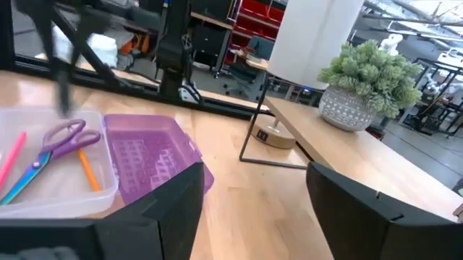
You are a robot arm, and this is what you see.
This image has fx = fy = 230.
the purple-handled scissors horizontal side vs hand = left
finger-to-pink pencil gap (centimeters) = 35.2
